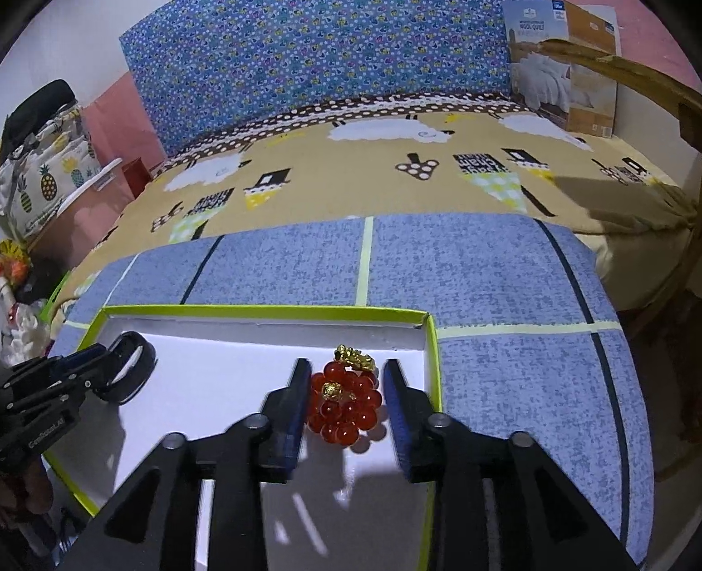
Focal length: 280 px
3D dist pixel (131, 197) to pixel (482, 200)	127 cm
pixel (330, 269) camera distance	20 cm
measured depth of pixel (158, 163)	109 cm
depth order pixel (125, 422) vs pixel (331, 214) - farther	pixel (331, 214)
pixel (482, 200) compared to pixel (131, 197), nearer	pixel (482, 200)
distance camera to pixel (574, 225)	29 cm
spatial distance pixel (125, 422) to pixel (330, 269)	20 cm
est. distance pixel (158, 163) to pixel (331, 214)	130 cm
